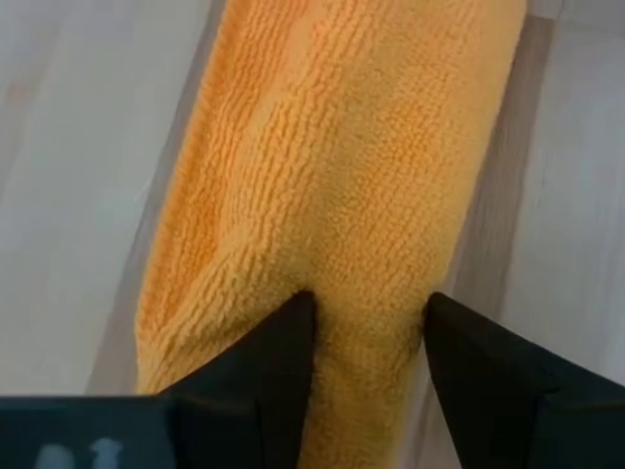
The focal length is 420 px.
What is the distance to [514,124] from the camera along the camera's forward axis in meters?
0.113

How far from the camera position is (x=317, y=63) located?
9.6 cm

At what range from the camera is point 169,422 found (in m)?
0.035

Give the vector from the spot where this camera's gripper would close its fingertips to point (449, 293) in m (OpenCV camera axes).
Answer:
(0.024, -0.004, 0.003)

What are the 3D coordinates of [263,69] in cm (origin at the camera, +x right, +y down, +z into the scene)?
(-1.2, -4.1, 10.7)

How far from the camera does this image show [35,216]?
12.5 cm

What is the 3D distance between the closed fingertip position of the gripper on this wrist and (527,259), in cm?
4.6

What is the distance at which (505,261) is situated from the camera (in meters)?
0.111

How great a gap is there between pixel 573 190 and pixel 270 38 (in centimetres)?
8.9

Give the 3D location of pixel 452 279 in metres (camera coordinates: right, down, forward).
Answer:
(0.038, 0.012, 0.112)

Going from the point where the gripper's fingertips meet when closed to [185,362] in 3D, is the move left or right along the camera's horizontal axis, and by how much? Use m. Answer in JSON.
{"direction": "left", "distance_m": 0.043}

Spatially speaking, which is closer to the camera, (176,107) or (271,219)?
(271,219)

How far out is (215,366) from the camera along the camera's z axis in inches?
2.65

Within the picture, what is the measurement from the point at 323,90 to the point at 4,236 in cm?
10.4

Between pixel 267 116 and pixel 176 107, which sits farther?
pixel 176 107

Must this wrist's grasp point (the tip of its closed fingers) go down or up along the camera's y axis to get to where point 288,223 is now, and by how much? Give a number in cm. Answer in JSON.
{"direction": "up", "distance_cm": 2.3}

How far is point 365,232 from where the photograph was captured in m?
0.100

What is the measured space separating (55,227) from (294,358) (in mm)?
89

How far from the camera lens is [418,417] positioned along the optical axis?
0.365 feet

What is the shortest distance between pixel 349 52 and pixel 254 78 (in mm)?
26

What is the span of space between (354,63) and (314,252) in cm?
4.4

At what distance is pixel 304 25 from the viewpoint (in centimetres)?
10.0

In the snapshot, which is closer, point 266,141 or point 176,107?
point 266,141

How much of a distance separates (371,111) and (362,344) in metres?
0.055

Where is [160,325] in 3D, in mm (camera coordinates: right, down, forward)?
(-36, 22, 102)
